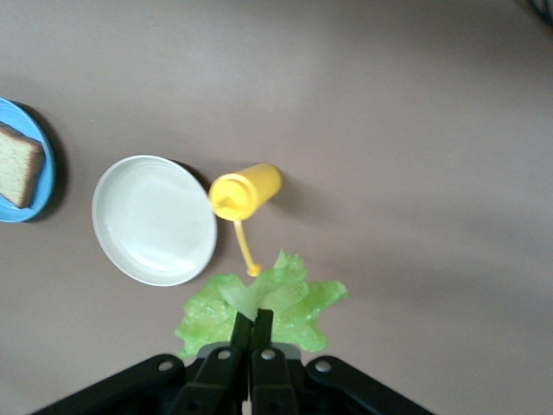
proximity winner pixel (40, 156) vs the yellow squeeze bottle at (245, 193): The yellow squeeze bottle at (245, 193).
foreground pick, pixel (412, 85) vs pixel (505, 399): Pixel (412, 85).
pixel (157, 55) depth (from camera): 46 cm.
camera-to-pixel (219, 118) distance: 46 cm.
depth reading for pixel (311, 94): 42 cm.
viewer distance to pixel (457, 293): 44 cm.
